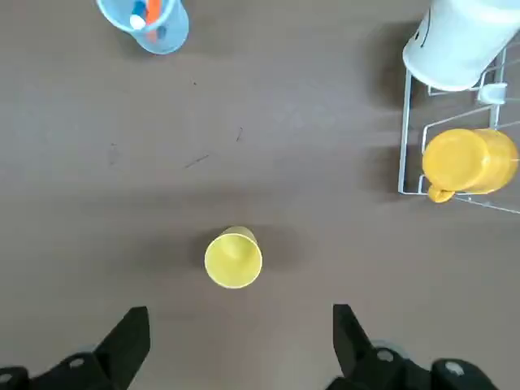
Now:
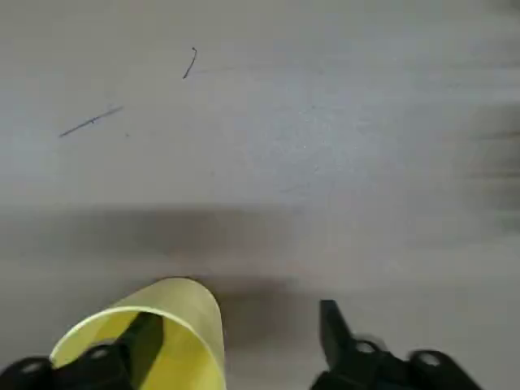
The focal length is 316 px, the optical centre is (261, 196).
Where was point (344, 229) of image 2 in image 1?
[308, 203]
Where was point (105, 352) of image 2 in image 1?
on the gripper
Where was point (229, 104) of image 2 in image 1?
[257, 151]
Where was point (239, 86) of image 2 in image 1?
[261, 143]
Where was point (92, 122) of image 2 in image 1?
[199, 161]
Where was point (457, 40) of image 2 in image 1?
[355, 119]
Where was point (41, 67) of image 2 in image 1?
[177, 139]
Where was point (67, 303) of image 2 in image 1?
[191, 237]
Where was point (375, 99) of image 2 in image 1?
[320, 147]
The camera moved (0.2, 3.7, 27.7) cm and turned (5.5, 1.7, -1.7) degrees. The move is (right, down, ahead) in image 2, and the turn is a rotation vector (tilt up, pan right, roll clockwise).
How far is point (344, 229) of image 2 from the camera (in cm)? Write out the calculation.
In image 1: (308, 203)
Lens distortion: small
Corrected for the turn = (308, 203) rotated by (-5.5, -1.7, 1.7) degrees = (298, 235)
Shift in x = 298 - 344 = -46 px
Pixels from centre = 298 - 261 = 37 px
Depth = (focal length * move right - pixels from centre * move ahead) / shift = (316 * 0.2 - 37 * 27.7) / (-46) = (63.2 - 1024.9) / (-46) = -961.7 / (-46) = 20.9 cm
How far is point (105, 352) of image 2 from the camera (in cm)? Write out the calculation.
In image 1: it moves with the camera, so can't triangulate
Depth by eye: about 10.1 cm
